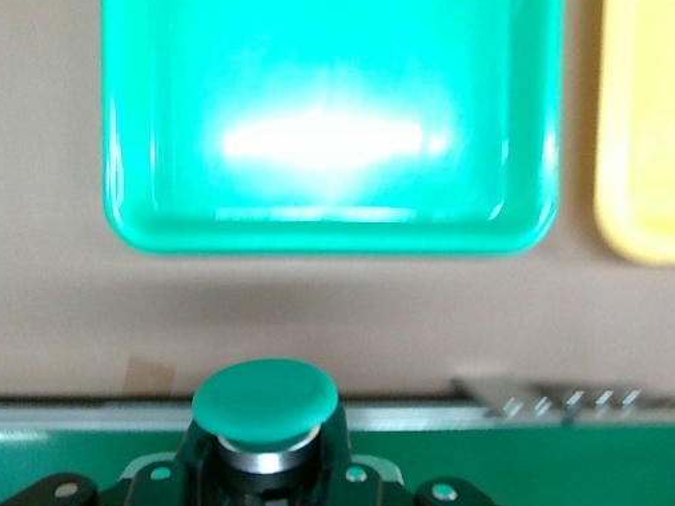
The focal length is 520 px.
the green button @ (x=265, y=401) to the green tray @ (x=332, y=228) dist: 17cm
camera-to-green button @ (x=265, y=401) distance: 13cm
the green tray @ (x=332, y=228) camera distance: 30cm
Euclidean distance pixel (x=361, y=322) to pixel (x=481, y=140): 13cm
pixel (x=481, y=140) z-depth: 31cm
Euclidean distance pixel (x=248, y=45) to pixel (x=39, y=356): 22cm
pixel (x=361, y=322) depth from viewpoint: 31cm
